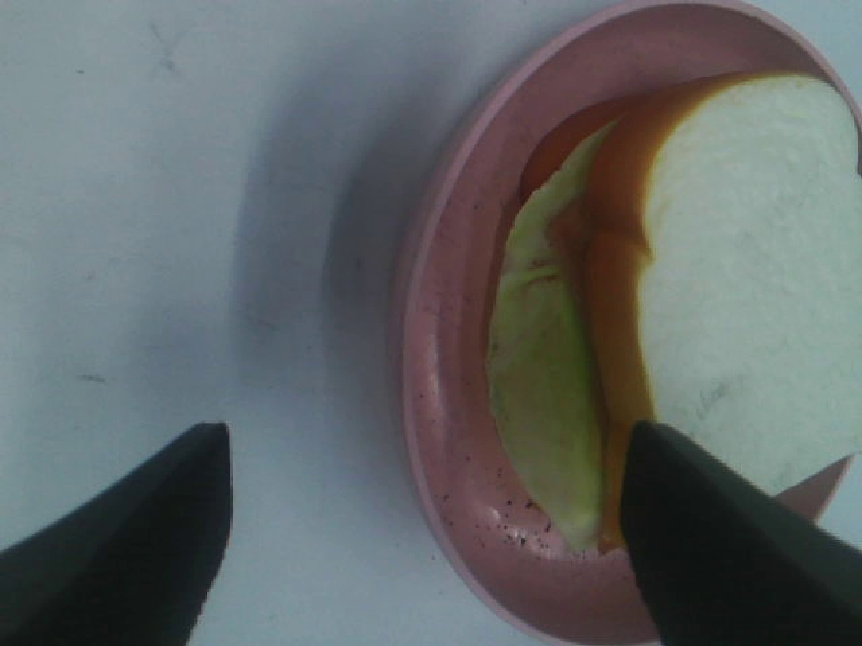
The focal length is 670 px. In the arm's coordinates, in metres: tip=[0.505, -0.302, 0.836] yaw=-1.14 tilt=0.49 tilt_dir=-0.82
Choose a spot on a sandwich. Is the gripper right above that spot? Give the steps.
Sandwich: at (727, 295)
Where the gripper would land: (294, 350)
Offset right in the picture ≈ 0.111 m
Offset up in the picture ≈ 0.017 m
Picture right, in the arm's axes = (cos(yaw), sin(yaw)) = (cos(-1.14), sin(-1.14)) = (0.418, -0.909)
Picture up, in the arm's axes = (-sin(yaw), cos(yaw)) = (0.909, 0.418)
Move = offset right * picture right + offset up * picture up = 0.111 * (0.418, -0.909) + 0.017 * (0.909, 0.418) = (0.062, -0.094) m
New position = tip + move = (0.505, -0.302) + (0.062, -0.094) = (0.567, -0.396) m
Distance to move = sqrt(0.062^2 + (-0.094)^2) = 0.113 m
Lined up (within 0.02 m)? 0.113 >= 0.02, so no
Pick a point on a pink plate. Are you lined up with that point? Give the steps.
Pink plate: at (450, 405)
Where the gripper would land: (294, 350)
Offset right in the picture ≈ 0.045 m
Offset up in the picture ≈ -0.020 m
Picture right, in the arm's axes = (cos(yaw), sin(yaw)) = (cos(-1.14), sin(-1.14)) = (0.418, -0.909)
Picture up, in the arm's axes = (-sin(yaw), cos(yaw)) = (0.909, 0.418)
Move = offset right * picture right + offset up * picture up = 0.045 * (0.418, -0.909) + (-0.020) * (0.909, 0.418) = (0.001, -0.049) m
New position = tip + move = (0.505, -0.302) + (0.001, -0.049) = (0.506, -0.351) m
Distance to move = sqrt(0.001^2 + (-0.049)^2) = 0.049 m
Lined up (within 0.02 m)? 0.049 >= 0.02, so no
